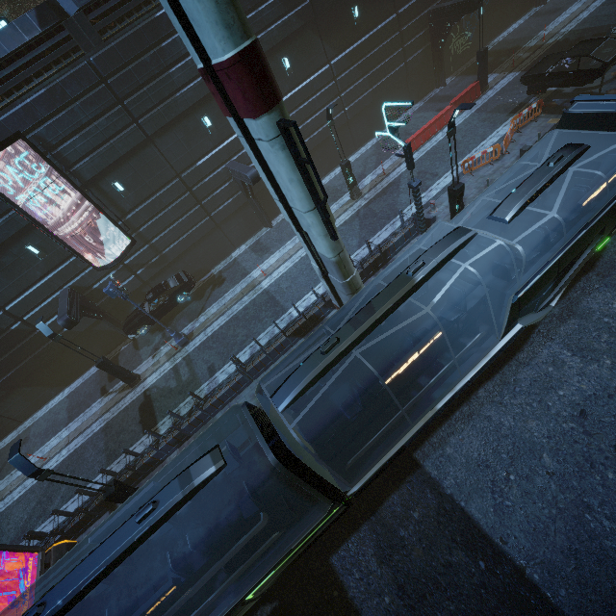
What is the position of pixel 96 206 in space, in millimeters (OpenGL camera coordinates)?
(-11189, 5378, -16312)

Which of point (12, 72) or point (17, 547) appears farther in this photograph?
point (12, 72)

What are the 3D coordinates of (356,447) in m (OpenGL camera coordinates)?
(1.37, -3.93, -8.71)

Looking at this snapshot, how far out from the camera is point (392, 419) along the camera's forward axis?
8.03 meters

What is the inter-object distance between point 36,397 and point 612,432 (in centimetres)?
2860

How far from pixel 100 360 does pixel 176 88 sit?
14.7m

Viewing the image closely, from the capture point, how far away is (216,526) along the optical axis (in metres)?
7.22

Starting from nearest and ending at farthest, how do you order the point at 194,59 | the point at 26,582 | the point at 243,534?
the point at 194,59
the point at 243,534
the point at 26,582

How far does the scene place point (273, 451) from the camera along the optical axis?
6664 millimetres

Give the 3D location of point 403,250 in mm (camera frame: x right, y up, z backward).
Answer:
(4749, 2840, -15273)

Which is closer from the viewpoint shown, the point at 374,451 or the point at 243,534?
the point at 374,451

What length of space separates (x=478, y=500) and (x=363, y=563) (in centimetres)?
402

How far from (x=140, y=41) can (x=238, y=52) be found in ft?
44.3

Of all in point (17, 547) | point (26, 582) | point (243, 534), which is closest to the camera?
point (243, 534)

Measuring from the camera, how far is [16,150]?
14.1m

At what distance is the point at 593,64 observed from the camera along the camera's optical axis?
14.8m

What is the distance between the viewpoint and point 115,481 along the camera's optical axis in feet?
35.7

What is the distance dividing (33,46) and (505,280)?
20927 millimetres

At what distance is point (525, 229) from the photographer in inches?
385

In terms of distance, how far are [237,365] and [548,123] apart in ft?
67.6

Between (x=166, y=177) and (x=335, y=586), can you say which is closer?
(x=335, y=586)

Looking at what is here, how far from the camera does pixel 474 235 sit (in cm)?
754

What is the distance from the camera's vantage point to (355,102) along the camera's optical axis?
21703 millimetres
